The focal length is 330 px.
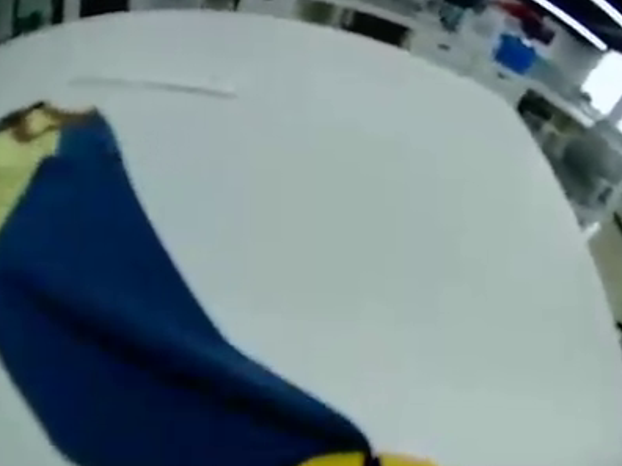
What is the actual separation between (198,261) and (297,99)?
9.92 inches

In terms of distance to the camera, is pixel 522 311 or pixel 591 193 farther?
pixel 591 193

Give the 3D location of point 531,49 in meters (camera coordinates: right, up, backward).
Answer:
(1.365, 1.347, -1.609)

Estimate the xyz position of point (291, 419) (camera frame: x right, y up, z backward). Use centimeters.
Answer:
(-1.0, -7.1, -11.2)

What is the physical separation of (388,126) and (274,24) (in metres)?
0.561

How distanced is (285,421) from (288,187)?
0.539ft

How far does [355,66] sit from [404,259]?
440mm

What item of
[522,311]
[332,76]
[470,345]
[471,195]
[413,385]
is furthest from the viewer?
[332,76]

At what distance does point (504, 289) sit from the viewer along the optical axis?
211 mm

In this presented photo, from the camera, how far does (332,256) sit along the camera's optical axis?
0.653 ft

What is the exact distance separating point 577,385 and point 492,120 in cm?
50.8

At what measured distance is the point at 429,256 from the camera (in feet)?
0.712

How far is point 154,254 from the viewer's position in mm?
171

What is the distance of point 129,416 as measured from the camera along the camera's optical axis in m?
0.101

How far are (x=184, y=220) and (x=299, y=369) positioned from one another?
0.117 meters

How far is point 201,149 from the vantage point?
0.255m

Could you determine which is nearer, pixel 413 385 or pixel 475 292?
pixel 413 385

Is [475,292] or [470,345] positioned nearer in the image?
[470,345]

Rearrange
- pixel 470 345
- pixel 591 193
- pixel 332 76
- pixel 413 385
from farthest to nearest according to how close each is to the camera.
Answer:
pixel 591 193
pixel 332 76
pixel 470 345
pixel 413 385

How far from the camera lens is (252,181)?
236 mm

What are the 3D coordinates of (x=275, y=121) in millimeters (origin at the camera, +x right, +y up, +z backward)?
(-37, 109, -309)

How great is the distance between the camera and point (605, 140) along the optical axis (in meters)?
1.490

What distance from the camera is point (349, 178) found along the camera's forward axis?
26.3 centimetres
